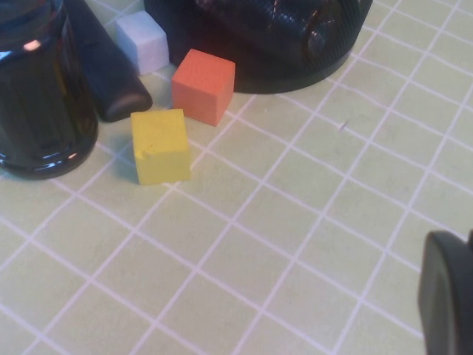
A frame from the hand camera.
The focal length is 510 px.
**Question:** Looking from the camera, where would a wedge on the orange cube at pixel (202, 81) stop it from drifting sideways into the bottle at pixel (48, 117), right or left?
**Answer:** Left

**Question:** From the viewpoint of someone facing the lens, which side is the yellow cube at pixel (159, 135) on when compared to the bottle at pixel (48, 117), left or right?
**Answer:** Left

